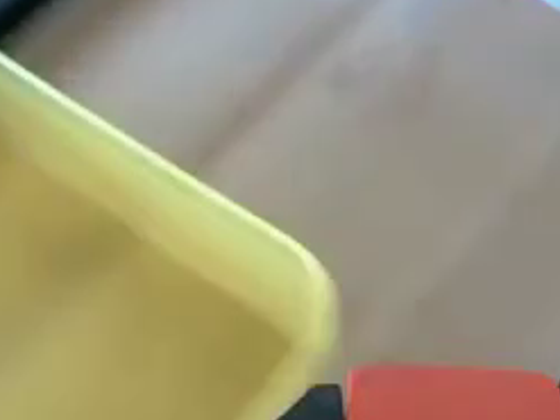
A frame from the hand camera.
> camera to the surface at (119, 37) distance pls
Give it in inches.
11.8 in
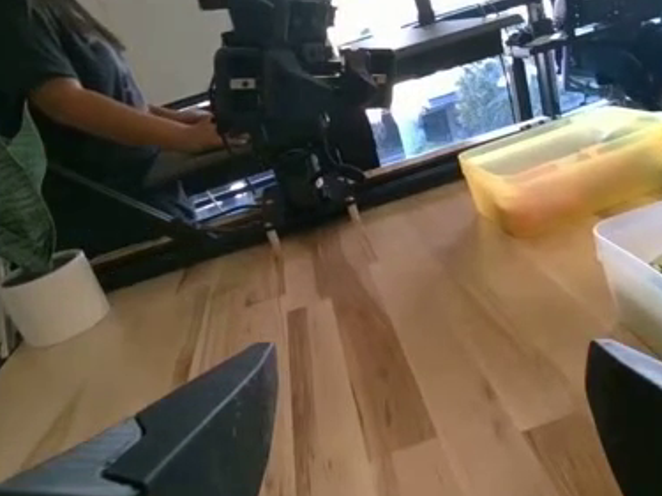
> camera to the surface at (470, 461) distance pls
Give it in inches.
12.2 in
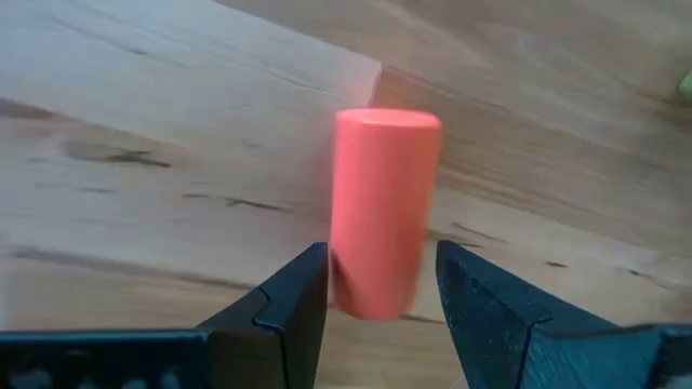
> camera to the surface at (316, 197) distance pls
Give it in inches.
4.9 in
